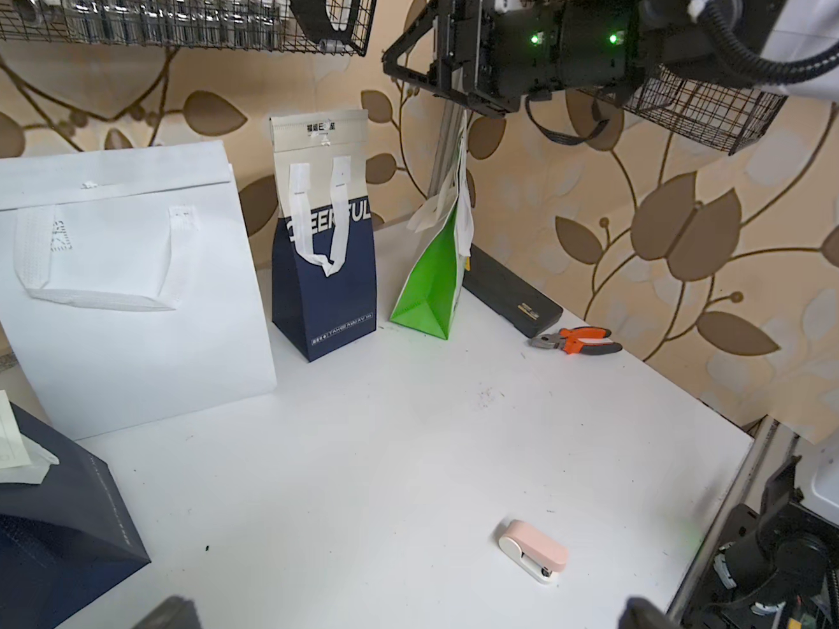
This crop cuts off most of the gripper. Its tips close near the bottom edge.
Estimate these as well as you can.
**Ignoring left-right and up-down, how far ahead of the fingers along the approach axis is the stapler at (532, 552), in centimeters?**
24.7 centimeters

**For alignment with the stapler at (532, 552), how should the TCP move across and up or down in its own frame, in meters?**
0.125 meters right; 0.253 meters down

